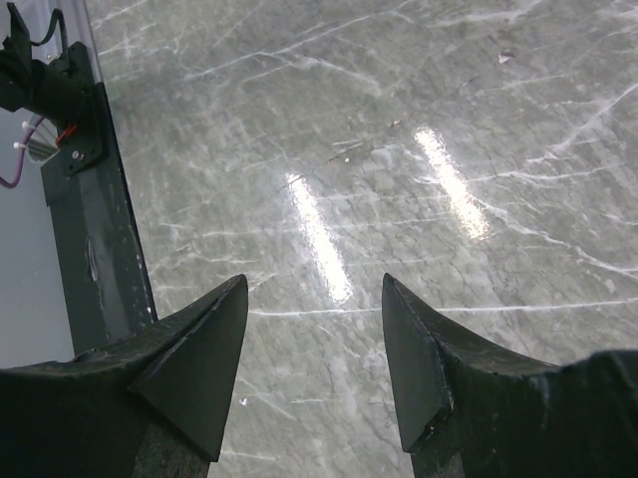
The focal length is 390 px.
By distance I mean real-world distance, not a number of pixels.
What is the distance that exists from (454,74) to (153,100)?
358mm

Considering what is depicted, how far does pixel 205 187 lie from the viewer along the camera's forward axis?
42.6 cm

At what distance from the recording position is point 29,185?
53.7cm

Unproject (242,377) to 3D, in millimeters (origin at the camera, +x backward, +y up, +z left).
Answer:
(-367, -133, 79)

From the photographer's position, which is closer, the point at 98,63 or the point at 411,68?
the point at 411,68

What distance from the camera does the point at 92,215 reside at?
47.8 centimetres

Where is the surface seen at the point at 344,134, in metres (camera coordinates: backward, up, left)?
(-0.376, 0.098, -0.017)

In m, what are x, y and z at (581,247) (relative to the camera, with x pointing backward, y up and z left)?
(-0.286, -0.008, -0.188)

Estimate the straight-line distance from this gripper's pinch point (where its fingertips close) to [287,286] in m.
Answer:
0.223

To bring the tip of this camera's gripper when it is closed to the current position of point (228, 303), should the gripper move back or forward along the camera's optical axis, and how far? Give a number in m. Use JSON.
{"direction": "back", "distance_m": 0.030}

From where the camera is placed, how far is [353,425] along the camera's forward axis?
1.057 ft

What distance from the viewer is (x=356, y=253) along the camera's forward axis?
349 mm

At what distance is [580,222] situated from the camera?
0.289m

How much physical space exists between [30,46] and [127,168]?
0.169m

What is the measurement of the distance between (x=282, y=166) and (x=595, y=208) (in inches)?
10.65

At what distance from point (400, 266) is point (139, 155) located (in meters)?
0.347

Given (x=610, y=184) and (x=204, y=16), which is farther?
(x=204, y=16)

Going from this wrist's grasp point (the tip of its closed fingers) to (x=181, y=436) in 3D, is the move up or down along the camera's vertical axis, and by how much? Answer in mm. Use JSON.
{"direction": "down", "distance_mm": 24}

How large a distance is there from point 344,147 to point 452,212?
11.9 cm

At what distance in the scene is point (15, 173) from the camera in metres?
0.536

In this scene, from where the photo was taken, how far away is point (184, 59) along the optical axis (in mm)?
477

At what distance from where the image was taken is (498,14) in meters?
0.341

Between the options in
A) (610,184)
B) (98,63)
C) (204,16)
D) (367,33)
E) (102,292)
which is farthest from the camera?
(98,63)

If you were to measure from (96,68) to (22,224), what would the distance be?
23.8 centimetres

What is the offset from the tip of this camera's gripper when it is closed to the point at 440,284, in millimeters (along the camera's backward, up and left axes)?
(-169, -20, -97)

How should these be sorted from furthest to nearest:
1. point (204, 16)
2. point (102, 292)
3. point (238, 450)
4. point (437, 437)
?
point (204, 16), point (102, 292), point (238, 450), point (437, 437)

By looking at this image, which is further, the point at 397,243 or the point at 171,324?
the point at 397,243
